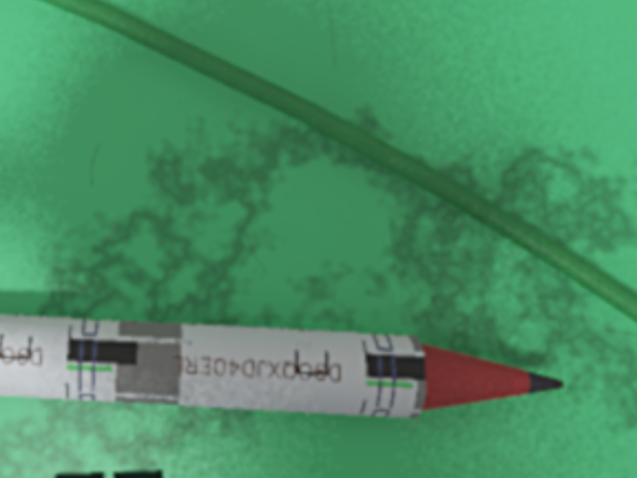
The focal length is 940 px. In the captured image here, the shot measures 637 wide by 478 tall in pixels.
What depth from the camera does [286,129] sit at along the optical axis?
0.593 feet

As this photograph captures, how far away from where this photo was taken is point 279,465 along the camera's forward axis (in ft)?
0.604

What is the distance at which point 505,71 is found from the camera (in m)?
0.187

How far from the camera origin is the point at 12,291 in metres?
0.173

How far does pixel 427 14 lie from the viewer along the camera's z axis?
0.184 metres

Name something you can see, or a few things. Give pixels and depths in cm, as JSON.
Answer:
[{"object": "marker", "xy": [111, 361], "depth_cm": 16.3}]

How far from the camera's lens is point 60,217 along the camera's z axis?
174 mm

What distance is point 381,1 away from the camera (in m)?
0.182
